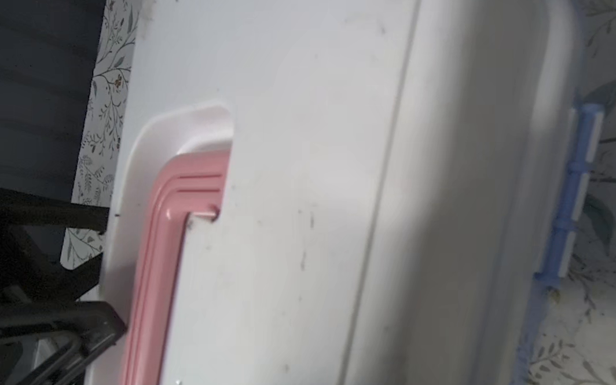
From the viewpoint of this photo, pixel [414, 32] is 3.0 in away.
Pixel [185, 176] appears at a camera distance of 5.4 in.
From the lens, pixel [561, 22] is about 3.7 in away.
